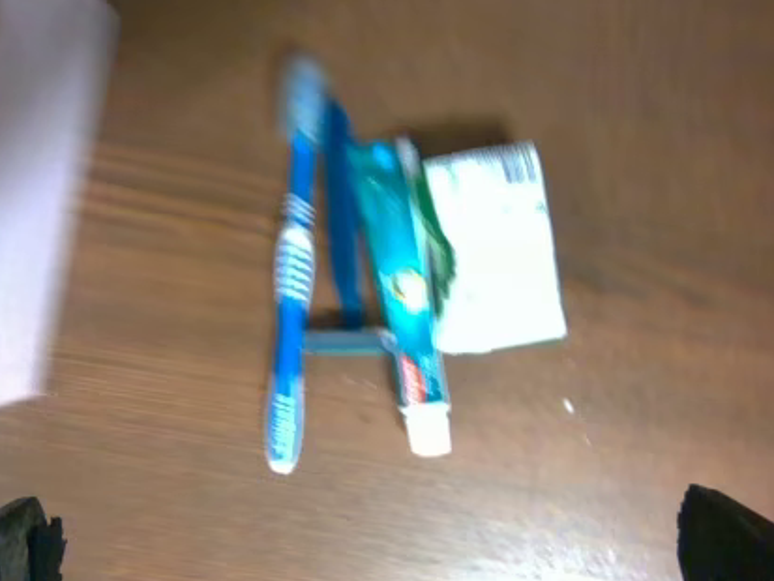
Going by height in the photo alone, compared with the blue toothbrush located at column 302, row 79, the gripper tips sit lower.
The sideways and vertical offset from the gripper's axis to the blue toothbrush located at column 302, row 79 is 0.8 inches to the left and 2.0 inches up.
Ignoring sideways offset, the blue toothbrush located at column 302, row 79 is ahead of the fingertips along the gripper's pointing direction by 9.3 inches.
